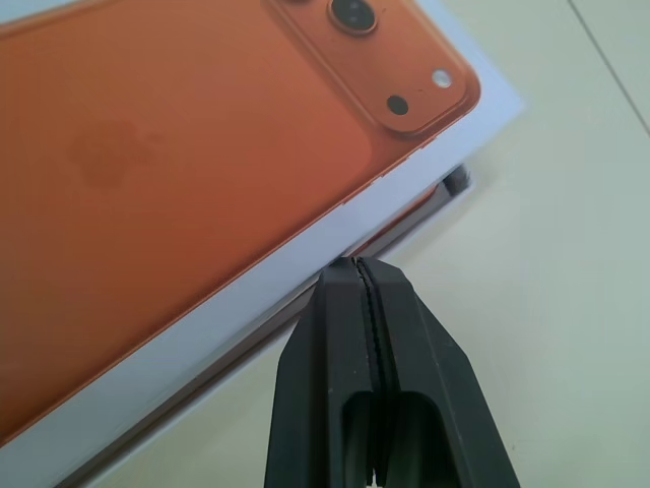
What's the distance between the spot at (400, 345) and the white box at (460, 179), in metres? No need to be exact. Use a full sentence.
The white box at (460, 179) lies at a distance from the spot at (400, 345) of about 0.09 metres.
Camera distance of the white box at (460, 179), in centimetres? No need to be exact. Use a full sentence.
Relative to the camera, the white box at (460, 179) sits at a depth of 13 centimetres.
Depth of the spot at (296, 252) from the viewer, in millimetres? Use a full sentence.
In this image, the depth of the spot at (296, 252) is roughly 95 millimetres.
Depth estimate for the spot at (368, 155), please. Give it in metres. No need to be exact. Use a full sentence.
Relative to the camera, the spot at (368, 155) sits at a depth of 0.11 metres.
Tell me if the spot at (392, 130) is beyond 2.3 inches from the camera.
yes
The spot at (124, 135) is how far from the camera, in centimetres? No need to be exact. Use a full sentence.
In this image, the depth of the spot at (124, 135) is roughly 9 centimetres.
